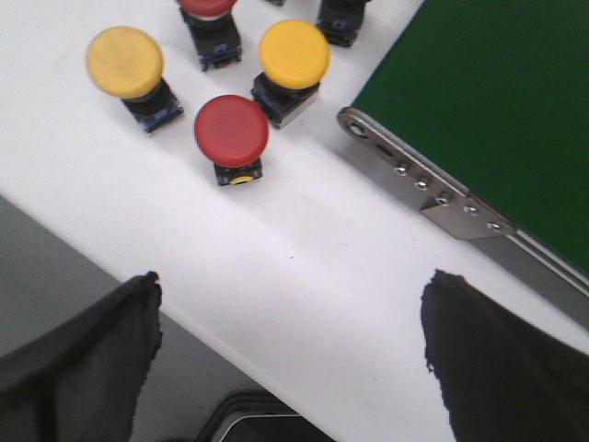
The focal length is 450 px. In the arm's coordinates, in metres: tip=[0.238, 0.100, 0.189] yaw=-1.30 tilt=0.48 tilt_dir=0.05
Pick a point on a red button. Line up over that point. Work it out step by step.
Red button: pixel (230, 123)
Where the gripper would land: (254, 282)
Gap right in the image ≈ -0.020 m
Gap up in the image ≈ 0.084 m
Image right, in the arm's axes = (cos(yaw), sin(yaw)) = (cos(-1.30), sin(-1.30)) = (0.267, -0.964)
Image up, in the arm's axes = (-sin(yaw), cos(yaw)) = (0.964, 0.267)
Move = gap right × image right + gap up × image up = -0.020 × (0.267, -0.964) + 0.084 × (0.964, 0.267) = (0.076, 0.042) m
Target = tip + move = (0.238, 0.100) + (0.076, 0.042) = (0.314, 0.142) m
Length of the move = √(0.076² + 0.042²) = 0.087 m
Already lined up (within 0.02 m)? 0.087 ≥ 0.02, so no
